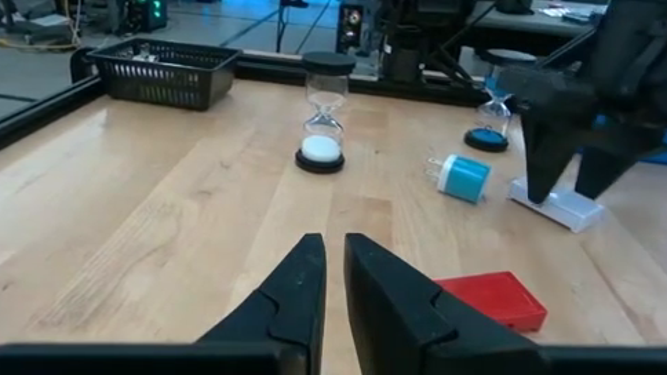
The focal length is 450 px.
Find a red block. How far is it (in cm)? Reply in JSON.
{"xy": [492, 291], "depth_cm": 25.2}
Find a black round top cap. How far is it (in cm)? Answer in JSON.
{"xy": [323, 62], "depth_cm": 36.5}
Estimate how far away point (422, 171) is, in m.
0.42
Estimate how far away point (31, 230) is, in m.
0.30
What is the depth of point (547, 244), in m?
0.33
